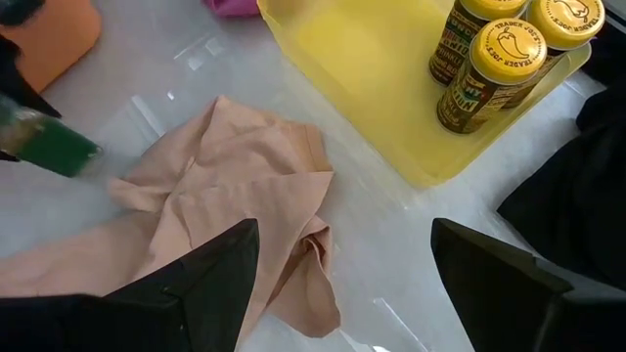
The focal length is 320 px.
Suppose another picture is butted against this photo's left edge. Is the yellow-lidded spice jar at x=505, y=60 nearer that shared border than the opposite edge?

No

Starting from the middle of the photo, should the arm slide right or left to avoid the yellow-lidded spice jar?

Left

